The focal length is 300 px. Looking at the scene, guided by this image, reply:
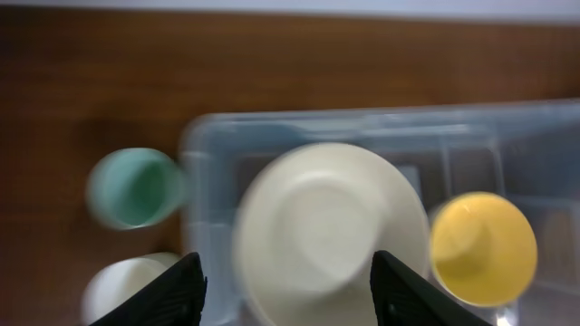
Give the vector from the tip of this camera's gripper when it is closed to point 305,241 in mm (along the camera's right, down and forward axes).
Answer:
(18, 56, 246)

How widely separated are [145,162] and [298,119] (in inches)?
7.07

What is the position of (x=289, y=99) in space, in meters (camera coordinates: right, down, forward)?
(-0.002, -0.085, 0.389)

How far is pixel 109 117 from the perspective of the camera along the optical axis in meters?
0.37

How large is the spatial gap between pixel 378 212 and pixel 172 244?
254 mm

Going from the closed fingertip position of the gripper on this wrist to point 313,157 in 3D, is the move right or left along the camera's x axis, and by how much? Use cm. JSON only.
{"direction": "right", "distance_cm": 2.4}

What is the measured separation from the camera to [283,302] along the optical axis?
12.11 inches

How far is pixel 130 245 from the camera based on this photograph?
35.9 cm

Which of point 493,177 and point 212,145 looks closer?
point 212,145

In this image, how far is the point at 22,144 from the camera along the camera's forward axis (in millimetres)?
365

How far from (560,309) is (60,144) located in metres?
0.68

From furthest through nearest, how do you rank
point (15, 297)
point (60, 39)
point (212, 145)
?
point (60, 39) > point (15, 297) > point (212, 145)

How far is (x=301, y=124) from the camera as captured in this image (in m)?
0.26

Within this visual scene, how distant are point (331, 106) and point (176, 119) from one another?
7.97 inches

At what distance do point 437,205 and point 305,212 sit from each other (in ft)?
0.59

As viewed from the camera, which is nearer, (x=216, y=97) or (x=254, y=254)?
(x=254, y=254)

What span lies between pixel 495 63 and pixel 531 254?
0.26 metres

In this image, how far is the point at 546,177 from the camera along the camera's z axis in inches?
13.12

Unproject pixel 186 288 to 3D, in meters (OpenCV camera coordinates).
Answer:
(-0.029, 0.034, 0.080)

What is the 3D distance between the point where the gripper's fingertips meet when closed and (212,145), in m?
0.20

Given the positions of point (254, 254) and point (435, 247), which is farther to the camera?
point (435, 247)

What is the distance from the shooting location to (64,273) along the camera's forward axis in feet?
1.15

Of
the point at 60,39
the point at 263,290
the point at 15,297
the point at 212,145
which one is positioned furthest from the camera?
the point at 60,39

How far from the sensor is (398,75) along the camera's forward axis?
0.40 meters

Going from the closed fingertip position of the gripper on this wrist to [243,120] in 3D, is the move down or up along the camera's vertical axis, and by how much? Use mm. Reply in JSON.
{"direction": "up", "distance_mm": 70}

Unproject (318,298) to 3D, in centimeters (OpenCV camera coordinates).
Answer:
(3.1, 15.1, 32.9)

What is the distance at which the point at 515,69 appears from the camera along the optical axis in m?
0.41
